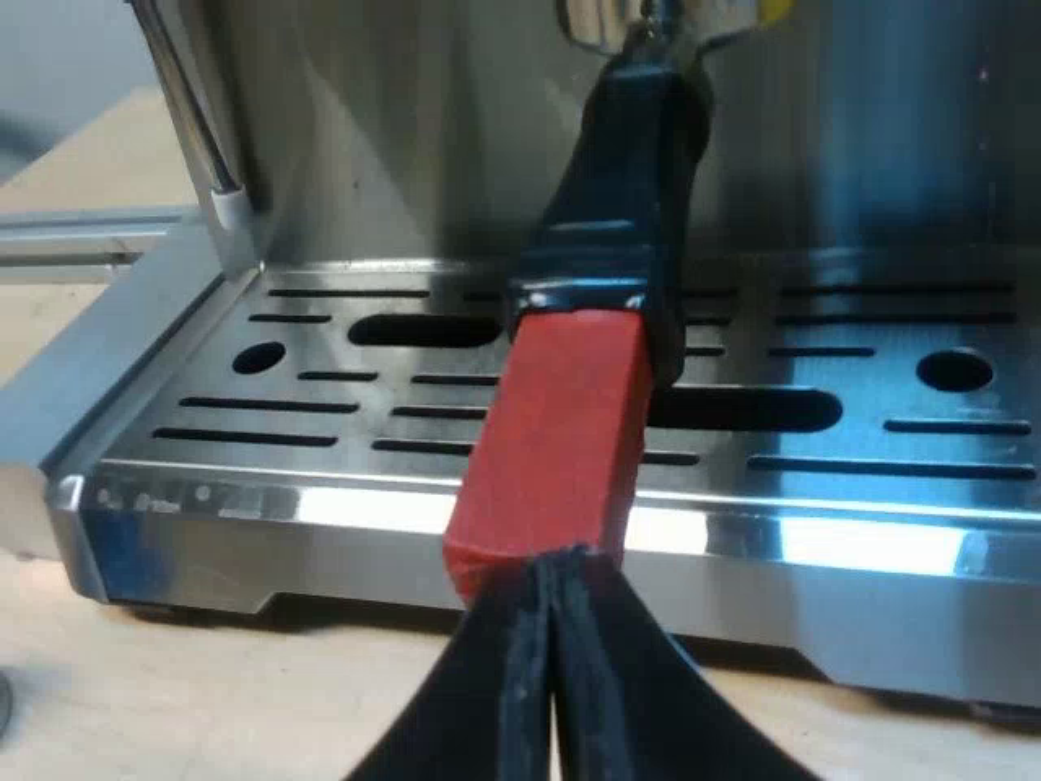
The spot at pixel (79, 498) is 2.1 inches above the work surface.
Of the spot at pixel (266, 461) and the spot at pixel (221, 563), the spot at pixel (266, 461) is higher.
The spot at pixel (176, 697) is 0.0 inches above the work surface.
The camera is 9.3 inches above the work surface.
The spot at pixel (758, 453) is 2.2 inches above the work surface.
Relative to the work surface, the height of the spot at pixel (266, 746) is 0.0 inches.
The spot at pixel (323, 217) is 3.0 inches above the work surface.
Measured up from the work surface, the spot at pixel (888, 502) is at 2.2 inches.
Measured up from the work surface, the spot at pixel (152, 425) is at 2.2 inches.
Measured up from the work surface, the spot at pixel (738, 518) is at 2.1 inches.
